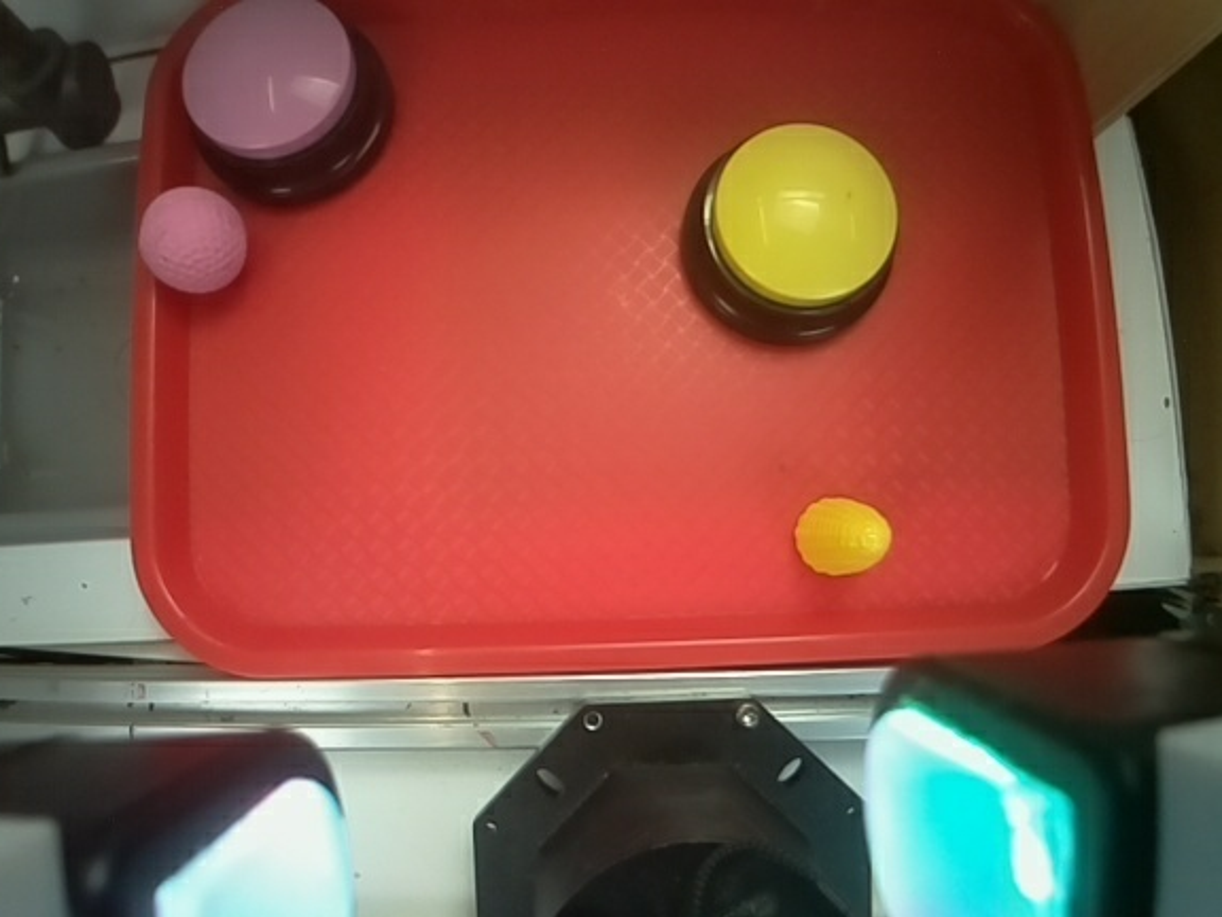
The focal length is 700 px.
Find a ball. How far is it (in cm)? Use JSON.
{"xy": [189, 238], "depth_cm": 26.0}
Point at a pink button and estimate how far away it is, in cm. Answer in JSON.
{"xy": [281, 83], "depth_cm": 26.3}
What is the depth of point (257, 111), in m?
0.263
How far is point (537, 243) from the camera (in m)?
0.296
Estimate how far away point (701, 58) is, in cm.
29.9
